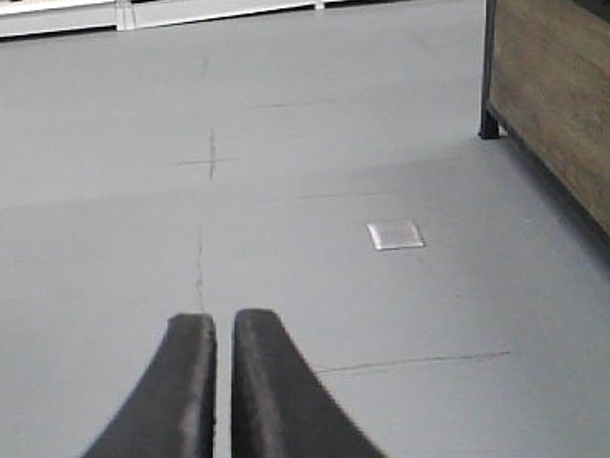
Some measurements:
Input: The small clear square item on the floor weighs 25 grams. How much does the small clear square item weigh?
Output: 25 grams
Input: How far is the wood-panelled black stand at (595, 99) from me, looking through this camera? Answer in a sentence.
Output: The wood-panelled black stand at (595, 99) is at a depth of 1.70 metres.
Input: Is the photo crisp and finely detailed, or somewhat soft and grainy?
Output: It is somewhat soft and grainy.
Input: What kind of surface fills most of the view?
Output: A smooth grey floor with thin dark lines or cracks fills most of the view.
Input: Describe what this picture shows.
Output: Two dark gripper fingers point toward a small, clear, shiny square item on a grey floor, with part of a wood-panelled piece of furniture at the right.
